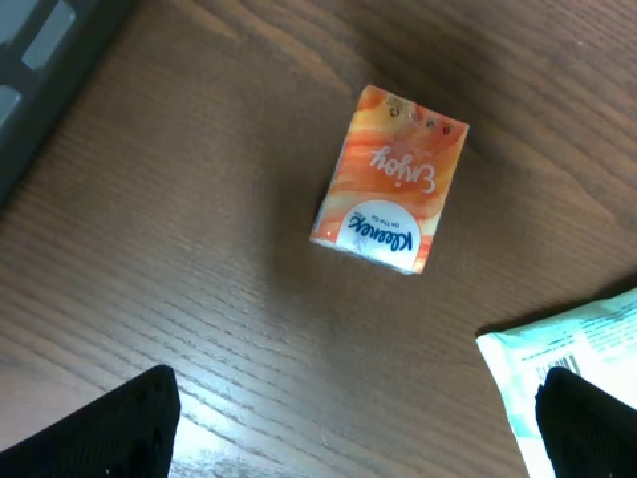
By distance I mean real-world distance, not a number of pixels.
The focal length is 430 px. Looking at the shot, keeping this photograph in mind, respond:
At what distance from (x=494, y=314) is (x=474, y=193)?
64mm

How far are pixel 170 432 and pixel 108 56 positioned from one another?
187 millimetres

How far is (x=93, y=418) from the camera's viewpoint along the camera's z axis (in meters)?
0.074

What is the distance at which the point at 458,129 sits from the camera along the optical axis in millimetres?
195

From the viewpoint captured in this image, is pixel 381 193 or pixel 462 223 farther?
pixel 462 223

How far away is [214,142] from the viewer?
0.708 ft

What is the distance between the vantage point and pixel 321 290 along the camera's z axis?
0.214 meters

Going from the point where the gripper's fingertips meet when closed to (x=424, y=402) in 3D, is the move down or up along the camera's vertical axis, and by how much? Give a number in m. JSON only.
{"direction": "down", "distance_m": 0.049}

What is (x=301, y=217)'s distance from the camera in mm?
216

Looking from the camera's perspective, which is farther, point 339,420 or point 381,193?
point 339,420

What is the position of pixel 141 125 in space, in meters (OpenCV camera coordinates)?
(-0.085, -0.055, 0.215)

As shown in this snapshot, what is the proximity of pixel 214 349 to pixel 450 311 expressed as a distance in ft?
0.389

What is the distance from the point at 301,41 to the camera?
8.73 inches

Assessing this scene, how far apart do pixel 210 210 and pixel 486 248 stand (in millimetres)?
142

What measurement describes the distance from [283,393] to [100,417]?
14.4cm

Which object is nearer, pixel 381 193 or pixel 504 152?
pixel 381 193

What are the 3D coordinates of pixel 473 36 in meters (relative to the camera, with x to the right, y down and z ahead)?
(0.084, -0.110, 0.227)

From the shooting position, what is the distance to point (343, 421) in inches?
8.30

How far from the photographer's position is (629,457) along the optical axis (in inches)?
2.41

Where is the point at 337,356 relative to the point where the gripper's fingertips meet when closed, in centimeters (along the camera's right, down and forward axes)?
(0.3, 2.4, 11.8)

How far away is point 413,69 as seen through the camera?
22.4cm

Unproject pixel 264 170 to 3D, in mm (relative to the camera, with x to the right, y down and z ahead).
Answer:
(-26, -34, 216)

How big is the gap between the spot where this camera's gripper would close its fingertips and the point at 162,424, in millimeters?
41

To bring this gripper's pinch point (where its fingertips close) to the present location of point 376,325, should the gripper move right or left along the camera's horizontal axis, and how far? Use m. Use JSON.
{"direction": "right", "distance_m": 0.022}

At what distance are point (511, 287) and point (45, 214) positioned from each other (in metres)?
0.231
